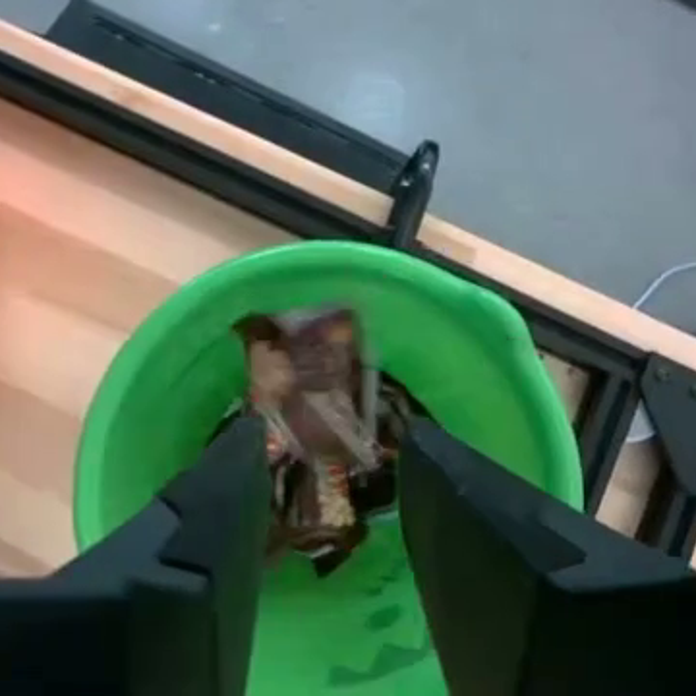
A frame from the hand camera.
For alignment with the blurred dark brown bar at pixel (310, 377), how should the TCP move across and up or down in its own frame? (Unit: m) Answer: It's 0.001 metres left and 0.058 metres down in the gripper's frame.
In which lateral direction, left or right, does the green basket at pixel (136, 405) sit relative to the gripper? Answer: Hmm, left.
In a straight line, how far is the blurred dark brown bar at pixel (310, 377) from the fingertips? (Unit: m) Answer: The gap is 0.175 metres.
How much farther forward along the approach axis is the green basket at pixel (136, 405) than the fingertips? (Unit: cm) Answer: That'd be 10.2 centimetres.
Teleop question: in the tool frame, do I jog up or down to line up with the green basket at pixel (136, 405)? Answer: For pointing at the green basket at pixel (136, 405), the required vertical shift in the gripper frame is down.
